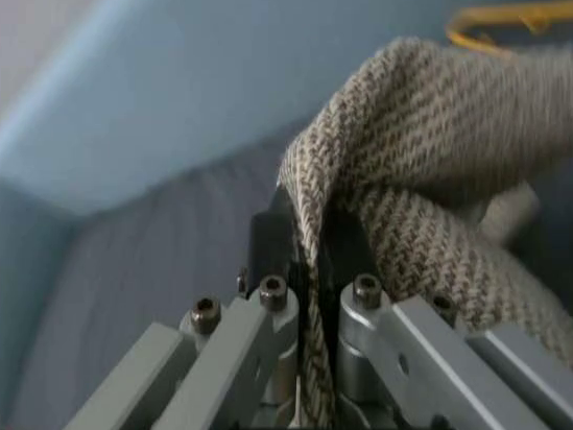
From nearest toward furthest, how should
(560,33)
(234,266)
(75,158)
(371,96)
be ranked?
(371,96)
(560,33)
(234,266)
(75,158)

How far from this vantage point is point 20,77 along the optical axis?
968mm

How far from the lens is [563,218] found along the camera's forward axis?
39.7 centimetres

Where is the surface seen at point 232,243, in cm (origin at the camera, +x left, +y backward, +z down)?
(11.2, -69.4, 4.4)

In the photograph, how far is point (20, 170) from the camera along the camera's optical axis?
110.6cm

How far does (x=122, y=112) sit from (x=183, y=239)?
29.4cm

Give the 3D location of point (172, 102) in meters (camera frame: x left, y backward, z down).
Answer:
(0.268, -0.779, -0.198)

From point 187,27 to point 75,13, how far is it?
1.262 feet

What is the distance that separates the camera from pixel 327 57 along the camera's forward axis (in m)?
0.64

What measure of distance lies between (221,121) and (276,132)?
0.428 feet

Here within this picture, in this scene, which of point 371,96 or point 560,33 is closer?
point 371,96

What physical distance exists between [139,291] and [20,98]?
69.0 cm

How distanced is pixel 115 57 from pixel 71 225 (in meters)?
0.78

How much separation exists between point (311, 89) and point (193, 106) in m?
0.28

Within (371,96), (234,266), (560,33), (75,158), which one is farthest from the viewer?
(75,158)

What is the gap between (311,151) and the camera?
122 millimetres

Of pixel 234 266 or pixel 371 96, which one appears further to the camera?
pixel 234 266

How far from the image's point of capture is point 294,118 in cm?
74.7

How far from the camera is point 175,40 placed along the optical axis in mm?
666

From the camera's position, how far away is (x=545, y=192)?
41.6cm

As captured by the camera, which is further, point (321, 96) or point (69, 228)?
point (69, 228)

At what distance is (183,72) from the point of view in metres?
0.71

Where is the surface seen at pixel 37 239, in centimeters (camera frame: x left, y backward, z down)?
(91.7, -118.1, 6.8)
